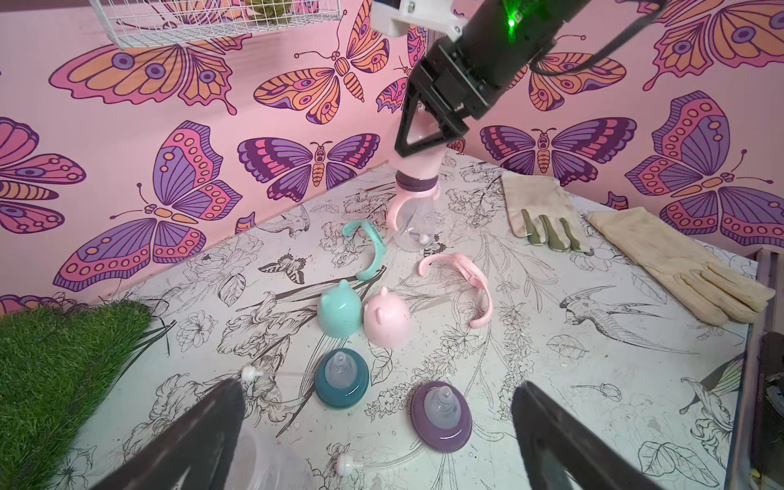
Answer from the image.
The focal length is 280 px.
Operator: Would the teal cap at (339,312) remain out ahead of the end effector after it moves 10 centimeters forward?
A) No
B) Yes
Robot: B
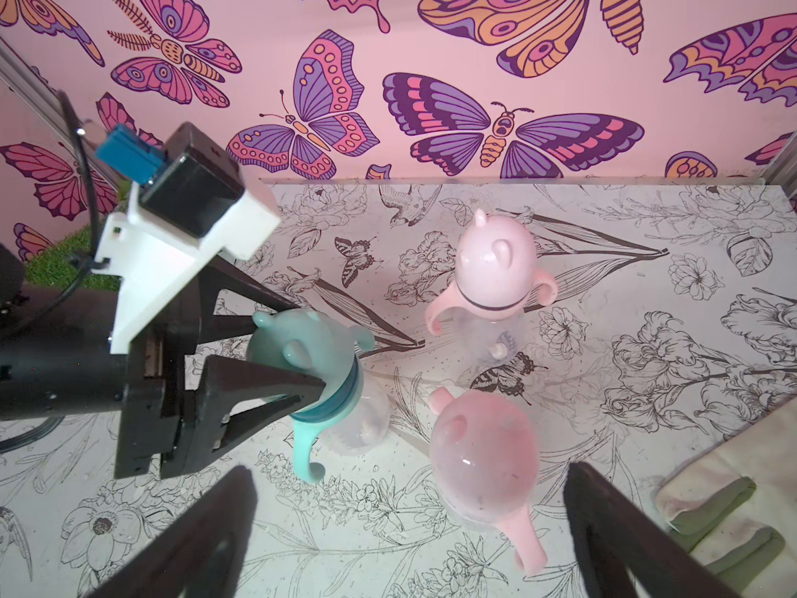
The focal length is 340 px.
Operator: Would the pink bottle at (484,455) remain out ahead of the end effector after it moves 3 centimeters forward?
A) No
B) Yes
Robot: B
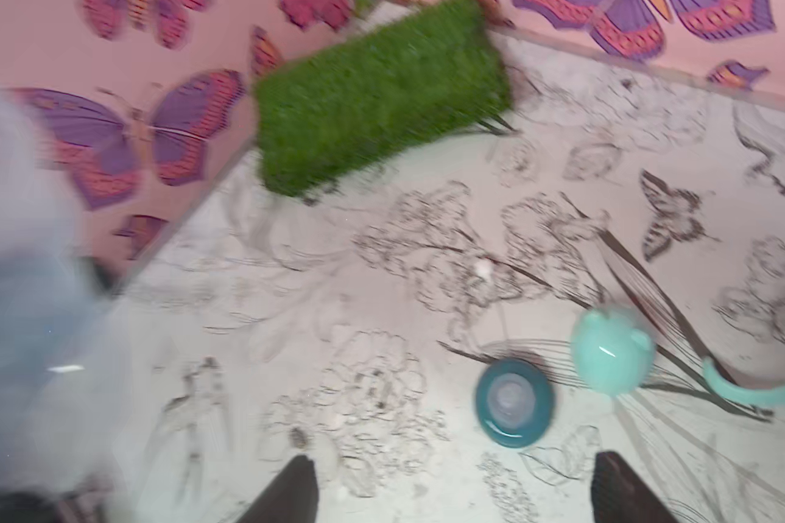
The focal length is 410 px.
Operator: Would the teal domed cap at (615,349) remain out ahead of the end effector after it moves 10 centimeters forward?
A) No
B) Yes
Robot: B
